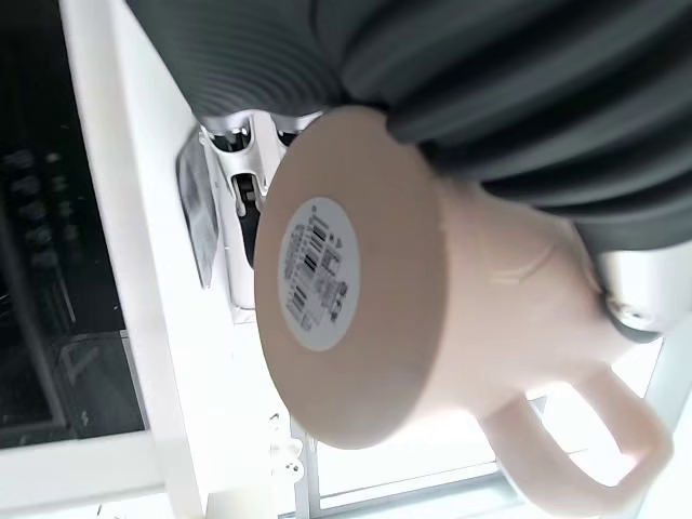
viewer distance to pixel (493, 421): 8 cm
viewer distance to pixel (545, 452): 8 cm
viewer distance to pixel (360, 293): 8 cm
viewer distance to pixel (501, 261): 7 cm
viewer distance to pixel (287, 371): 10 cm
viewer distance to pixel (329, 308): 8 cm
